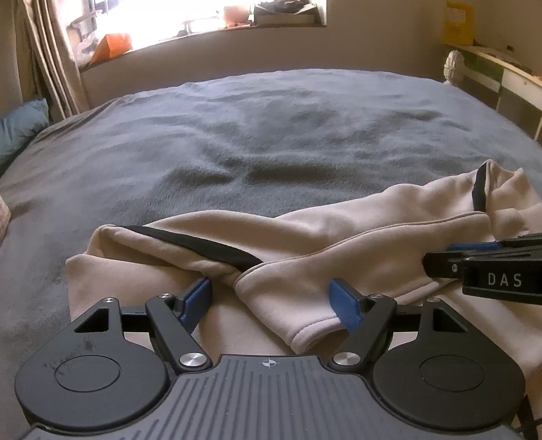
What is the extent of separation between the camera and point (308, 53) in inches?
46.80

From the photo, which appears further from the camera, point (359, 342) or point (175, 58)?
point (175, 58)

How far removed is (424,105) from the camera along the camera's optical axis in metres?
0.435

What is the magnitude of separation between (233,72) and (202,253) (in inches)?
53.37

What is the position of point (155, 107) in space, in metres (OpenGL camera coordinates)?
(-0.263, 0.257, -0.509)

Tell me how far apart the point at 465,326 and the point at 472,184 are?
230 millimetres

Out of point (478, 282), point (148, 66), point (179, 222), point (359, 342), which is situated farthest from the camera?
point (148, 66)

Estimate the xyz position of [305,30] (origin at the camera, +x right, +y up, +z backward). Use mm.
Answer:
(183, 1009, -1107)

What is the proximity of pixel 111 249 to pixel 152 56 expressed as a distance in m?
1.427

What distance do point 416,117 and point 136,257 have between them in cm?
46.4

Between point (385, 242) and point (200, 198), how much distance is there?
173 millimetres

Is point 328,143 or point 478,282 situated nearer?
point 478,282

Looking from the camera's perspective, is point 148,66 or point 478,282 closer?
point 478,282

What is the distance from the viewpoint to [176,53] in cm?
112.8

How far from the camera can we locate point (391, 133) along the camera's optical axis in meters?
0.333

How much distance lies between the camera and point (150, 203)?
24.4cm

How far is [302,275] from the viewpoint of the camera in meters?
0.149

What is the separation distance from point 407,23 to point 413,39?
0.368 ft

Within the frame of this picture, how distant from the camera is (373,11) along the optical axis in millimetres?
1007

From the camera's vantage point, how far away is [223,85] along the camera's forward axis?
576 millimetres

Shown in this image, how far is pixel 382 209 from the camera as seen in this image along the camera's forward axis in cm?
18.8

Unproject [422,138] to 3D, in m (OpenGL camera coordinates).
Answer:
(0.223, 0.121, -0.322)

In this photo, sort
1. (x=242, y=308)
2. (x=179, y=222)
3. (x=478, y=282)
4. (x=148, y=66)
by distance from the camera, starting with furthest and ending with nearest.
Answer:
(x=148, y=66) → (x=179, y=222) → (x=242, y=308) → (x=478, y=282)
